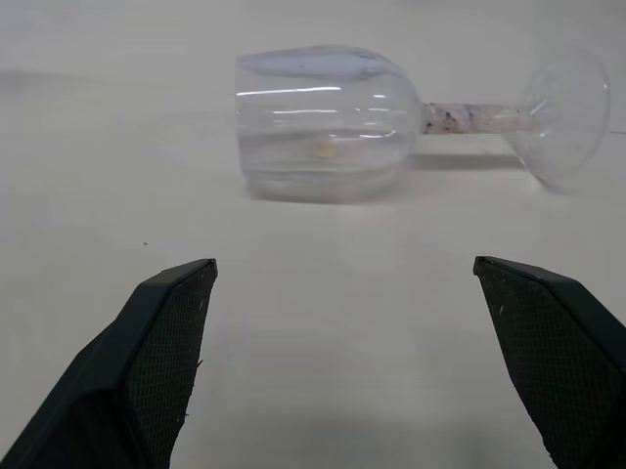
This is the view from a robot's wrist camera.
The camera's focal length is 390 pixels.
Does point column 493, row 153 or point column 161, row 386 sit farther from the camera?
Point column 493, row 153
Let me know whether point column 574, row 312 is farther from the camera than 10 centimeters. (yes/no)
No
Give me the depth of point column 400, row 195. Report lengths in cm.
23 centimeters
